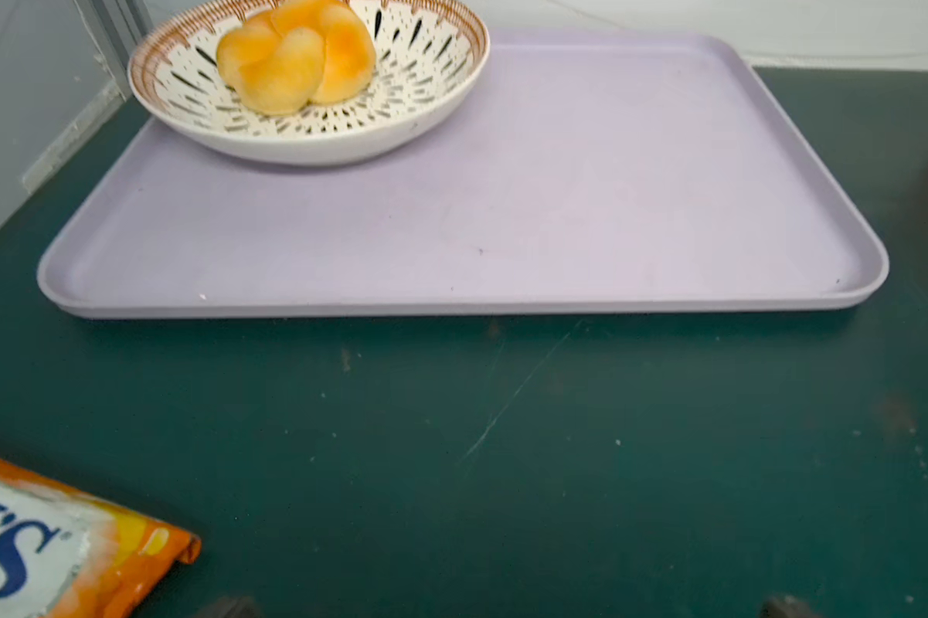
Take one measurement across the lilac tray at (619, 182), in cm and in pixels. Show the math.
Actual size ≈ 38.0 cm
Edges: (104, 178), (825, 168)
Size in the image = √((825 − 104)² + (178 − 168)²) = 721 px
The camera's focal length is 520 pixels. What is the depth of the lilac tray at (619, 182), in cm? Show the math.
Depth = focal length × actual size ÷ size in the image = 520 × 38.0 ÷ 721 = 27.4 cm
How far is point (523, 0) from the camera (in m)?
0.393
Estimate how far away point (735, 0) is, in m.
0.390
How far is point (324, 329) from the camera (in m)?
0.220
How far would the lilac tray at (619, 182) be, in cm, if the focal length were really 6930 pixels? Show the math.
Depth = focal length × actual size ÷ size in the image = 6930 × 38.0 ÷ 721 = 365.2 cm
